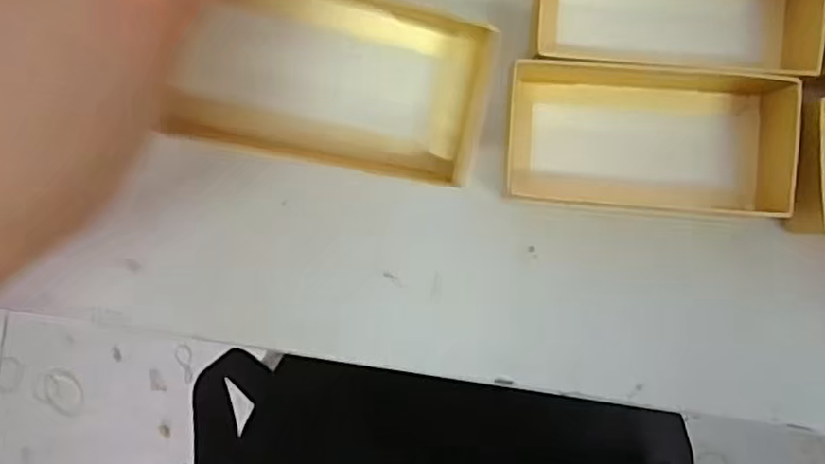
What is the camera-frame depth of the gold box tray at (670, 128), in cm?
27.5
